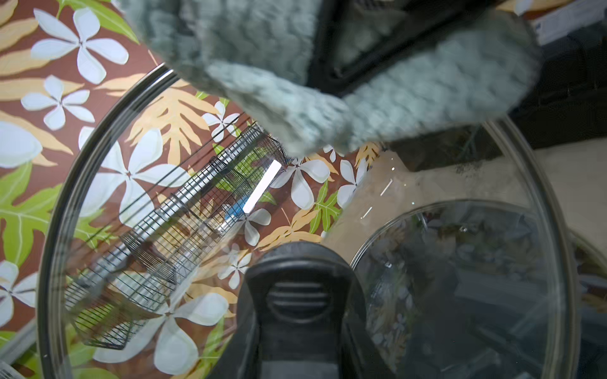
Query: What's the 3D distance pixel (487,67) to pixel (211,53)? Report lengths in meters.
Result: 0.098 m
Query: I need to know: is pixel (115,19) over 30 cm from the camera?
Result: yep
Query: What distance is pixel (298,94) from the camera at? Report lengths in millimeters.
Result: 73 mm
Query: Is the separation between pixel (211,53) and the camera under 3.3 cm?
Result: nope
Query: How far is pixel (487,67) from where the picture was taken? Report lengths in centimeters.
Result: 7.8 cm
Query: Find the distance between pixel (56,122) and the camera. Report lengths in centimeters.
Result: 42.0 cm
